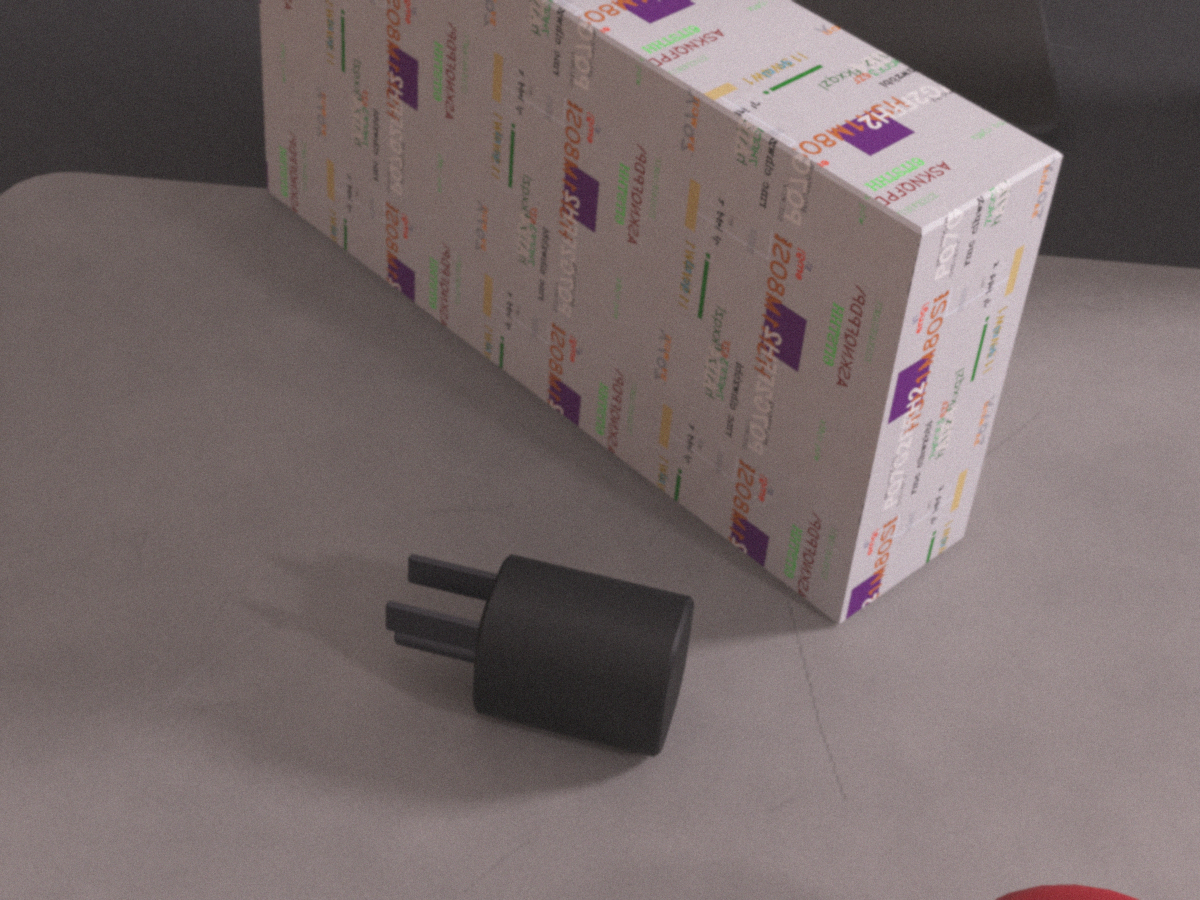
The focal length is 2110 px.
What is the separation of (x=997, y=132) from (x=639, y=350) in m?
0.088

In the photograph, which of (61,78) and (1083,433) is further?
(61,78)

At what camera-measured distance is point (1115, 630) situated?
1.383 ft

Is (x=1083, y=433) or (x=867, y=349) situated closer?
(x=867, y=349)

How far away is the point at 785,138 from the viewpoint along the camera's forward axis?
0.370 metres

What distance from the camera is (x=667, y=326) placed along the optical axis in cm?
41.6

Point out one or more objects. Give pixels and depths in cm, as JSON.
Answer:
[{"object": "charger", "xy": [559, 647], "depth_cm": 37.2}]

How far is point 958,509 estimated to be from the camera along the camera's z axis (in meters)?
0.428

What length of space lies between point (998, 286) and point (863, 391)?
0.032m

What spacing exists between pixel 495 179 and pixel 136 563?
0.352 ft

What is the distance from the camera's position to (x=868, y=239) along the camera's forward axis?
0.363m

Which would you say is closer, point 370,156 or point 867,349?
point 867,349

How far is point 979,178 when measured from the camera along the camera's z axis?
0.365m

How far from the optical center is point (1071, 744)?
39.8 centimetres

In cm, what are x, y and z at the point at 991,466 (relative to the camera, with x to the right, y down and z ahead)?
(8.5, 0.4, 45.6)

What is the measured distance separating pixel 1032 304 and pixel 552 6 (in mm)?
158

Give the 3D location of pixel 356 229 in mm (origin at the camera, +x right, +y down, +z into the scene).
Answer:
(-56, -51, 488)

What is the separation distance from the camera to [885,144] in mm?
371
